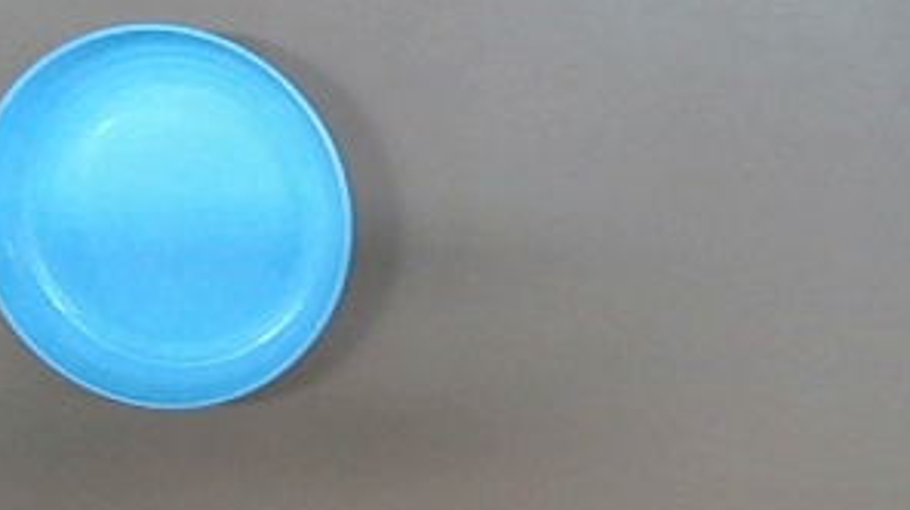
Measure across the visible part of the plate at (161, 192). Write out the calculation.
True span ≈ 19.5 cm
Edge pixels: (161, 26), (161, 407)
Span in the image = 407 − 26 = 381 px
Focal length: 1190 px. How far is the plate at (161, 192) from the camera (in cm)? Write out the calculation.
Distance from the camera = focal length × true span / span in the image = 1190 × 19.5 / 381 = 60.9 cm
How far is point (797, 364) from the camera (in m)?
0.617
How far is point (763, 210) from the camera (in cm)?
60.3
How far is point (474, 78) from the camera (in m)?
0.600
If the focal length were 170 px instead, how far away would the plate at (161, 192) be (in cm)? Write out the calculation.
Distance from the camera = focal length × true span / span in the image = 170 × 19.5 / 381 = 8.7 cm
